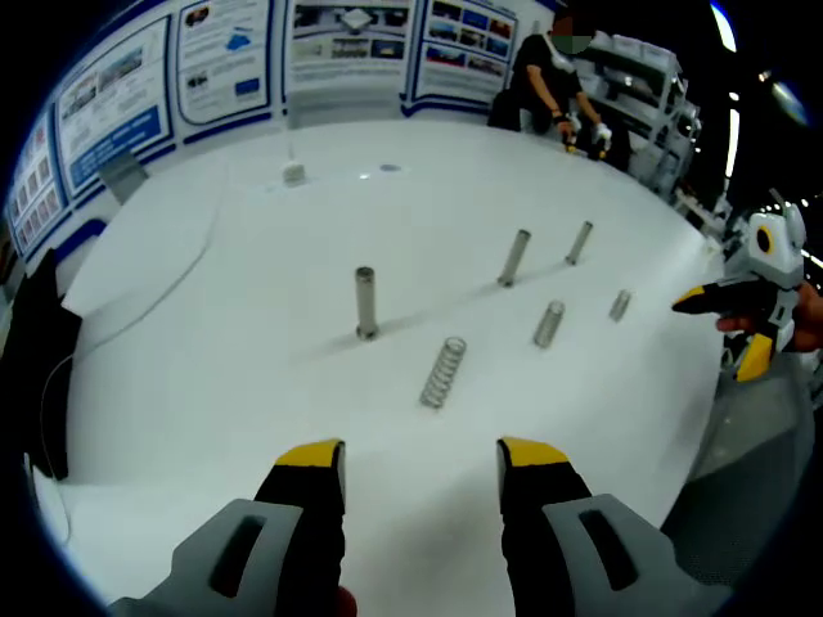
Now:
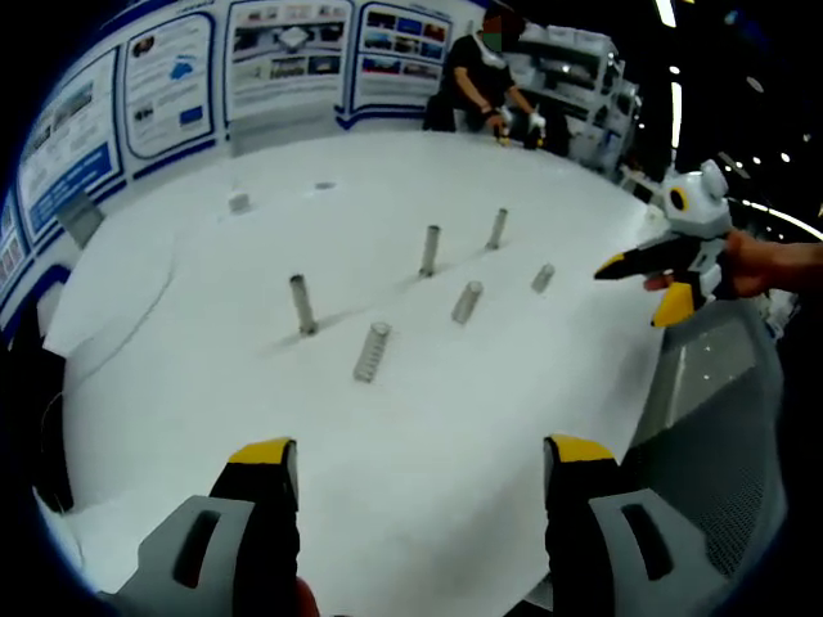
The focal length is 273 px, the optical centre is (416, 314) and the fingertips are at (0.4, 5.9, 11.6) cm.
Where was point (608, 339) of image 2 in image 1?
[676, 380]
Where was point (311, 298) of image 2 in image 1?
[376, 296]
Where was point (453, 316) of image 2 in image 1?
[534, 339]
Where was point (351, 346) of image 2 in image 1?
[418, 360]
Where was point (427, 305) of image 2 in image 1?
[504, 320]
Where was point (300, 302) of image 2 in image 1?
[363, 300]
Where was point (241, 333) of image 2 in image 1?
[286, 325]
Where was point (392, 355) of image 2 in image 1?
[464, 376]
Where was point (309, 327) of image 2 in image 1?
[369, 329]
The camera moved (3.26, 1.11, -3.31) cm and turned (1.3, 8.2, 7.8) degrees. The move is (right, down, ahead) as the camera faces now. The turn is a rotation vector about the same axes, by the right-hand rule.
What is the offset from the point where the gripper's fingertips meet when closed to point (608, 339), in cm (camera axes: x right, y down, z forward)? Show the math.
Match in image 1: (676, 380)
Lens distortion: too large to triangulate
Estimated depth ≈ 25.9 cm
Right of the camera ≈ 22.4 cm
Down from the camera ≈ 2.9 cm
Offset = (right, down, depth) - fingertips = (22.4, 2.9, 25.9) - (0.4, 5.9, 11.6) = (22.0, -3.0, 14.3) cm
Between the fingers? no
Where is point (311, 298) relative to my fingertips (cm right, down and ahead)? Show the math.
Match in image 1: (376, 296)
Lens distortion: too large to triangulate
Estimated depth ≈ 25.3 cm
Right of the camera ≈ -10.2 cm
Down from the camera ≈ -1.5 cm
Offset = (right, down, depth) - fingertips = (-10.2, -1.5, 25.3) - (0.4, 5.9, 11.6) = (-10.6, -7.4, 13.7) cm
Between the fingers? no
